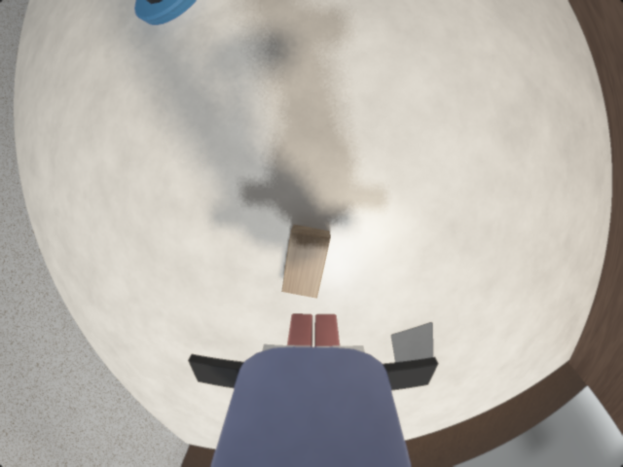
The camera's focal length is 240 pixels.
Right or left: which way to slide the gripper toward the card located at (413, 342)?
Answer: I'd say right.
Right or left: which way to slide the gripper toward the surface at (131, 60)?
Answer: I'd say left.
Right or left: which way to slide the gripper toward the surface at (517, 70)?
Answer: I'd say right.
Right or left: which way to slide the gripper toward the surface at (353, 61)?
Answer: I'd say right.
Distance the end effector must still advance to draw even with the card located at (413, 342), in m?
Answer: 0.087 m ahead.
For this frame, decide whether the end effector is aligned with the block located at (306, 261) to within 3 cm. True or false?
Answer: true
